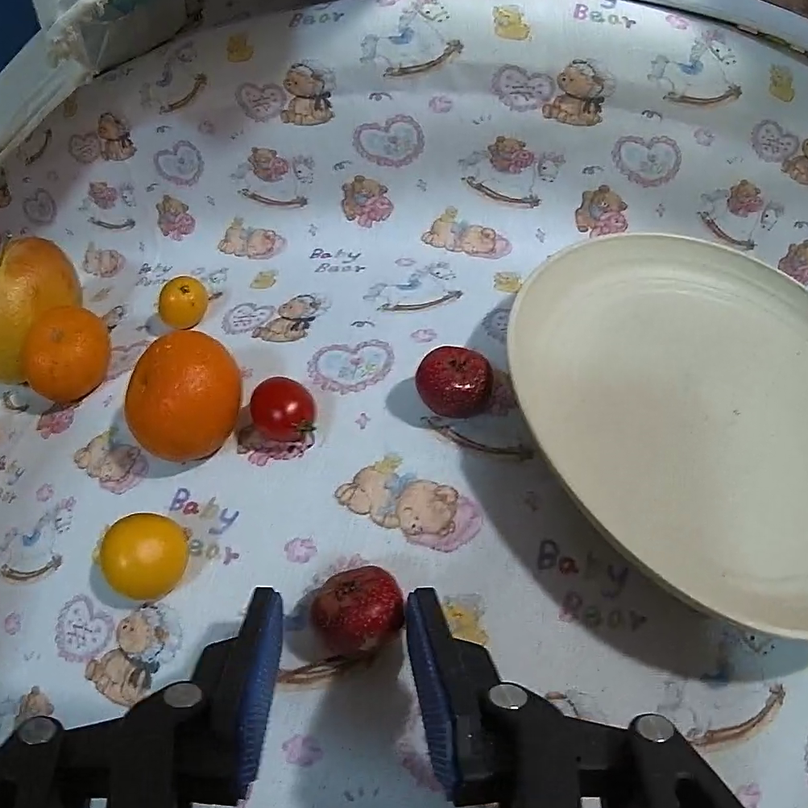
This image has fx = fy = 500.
Suppose the picture is mirrored left-to-right. Is the tan round fruit @ (x=28, y=278) then to the right or left of the dark red fruit @ (x=283, y=412)?

Right

Would it be wrong to say the part of the cream plate @ (x=708, y=412) is in the right half of the picture?

No

Tap the tan round fruit @ (x=28, y=278) on its side nearest the dark red fruit @ (x=283, y=412). Does it scoot left or right as the camera sees it?

Left

